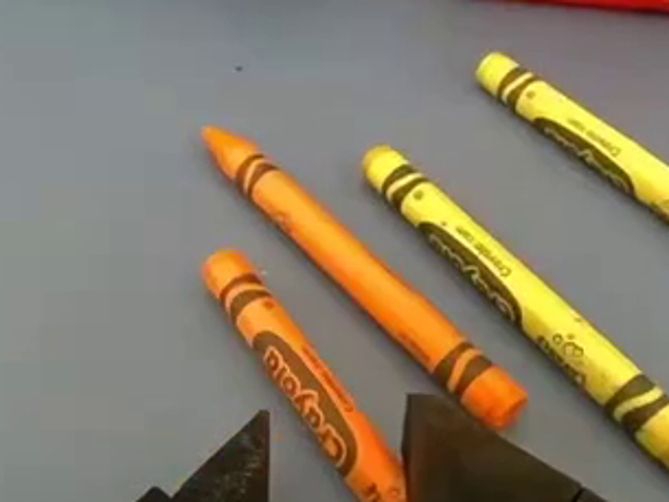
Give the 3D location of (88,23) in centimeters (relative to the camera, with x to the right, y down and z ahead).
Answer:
(-6.8, -6.3, 19.5)

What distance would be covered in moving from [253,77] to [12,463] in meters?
0.111

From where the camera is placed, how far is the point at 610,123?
0.575 ft

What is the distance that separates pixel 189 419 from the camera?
0.117 metres

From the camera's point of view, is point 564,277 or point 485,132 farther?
point 485,132

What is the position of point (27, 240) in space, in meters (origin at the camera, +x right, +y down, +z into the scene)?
(-0.063, -0.002, 0.141)

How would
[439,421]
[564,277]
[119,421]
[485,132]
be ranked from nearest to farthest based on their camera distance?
1. [439,421]
2. [119,421]
3. [564,277]
4. [485,132]

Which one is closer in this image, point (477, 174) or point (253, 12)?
point (477, 174)

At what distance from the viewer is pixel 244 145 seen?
152mm

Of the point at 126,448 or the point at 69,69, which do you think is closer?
the point at 126,448

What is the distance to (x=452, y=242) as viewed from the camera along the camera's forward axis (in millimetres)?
140

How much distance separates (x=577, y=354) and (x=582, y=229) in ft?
0.121

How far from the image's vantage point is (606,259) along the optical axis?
0.147m

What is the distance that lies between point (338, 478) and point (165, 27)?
13.6 centimetres

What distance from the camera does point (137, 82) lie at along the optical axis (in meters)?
0.178

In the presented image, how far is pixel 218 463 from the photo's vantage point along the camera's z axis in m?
0.078

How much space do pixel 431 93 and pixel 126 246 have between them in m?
0.085

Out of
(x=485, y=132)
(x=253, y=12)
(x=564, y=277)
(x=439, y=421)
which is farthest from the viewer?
(x=253, y=12)

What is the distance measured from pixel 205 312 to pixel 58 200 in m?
0.045

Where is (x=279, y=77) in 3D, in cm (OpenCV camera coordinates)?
(-1.4, -4.3, 18.2)

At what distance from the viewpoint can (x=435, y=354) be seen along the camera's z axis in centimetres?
12.1

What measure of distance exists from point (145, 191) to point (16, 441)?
6.2 centimetres

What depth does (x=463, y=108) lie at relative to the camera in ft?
0.580
